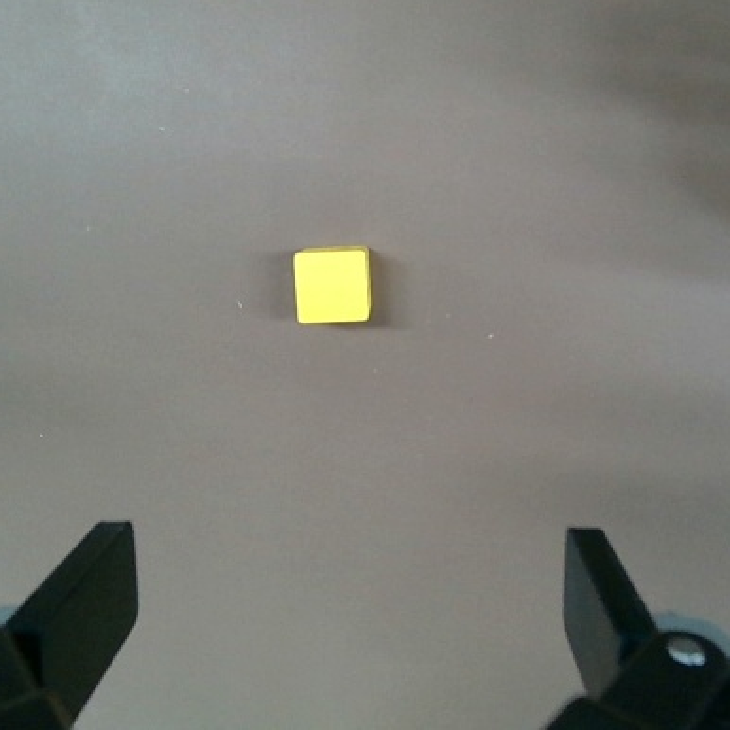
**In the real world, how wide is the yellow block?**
about 51 millimetres

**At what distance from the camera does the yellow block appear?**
about 504 millimetres

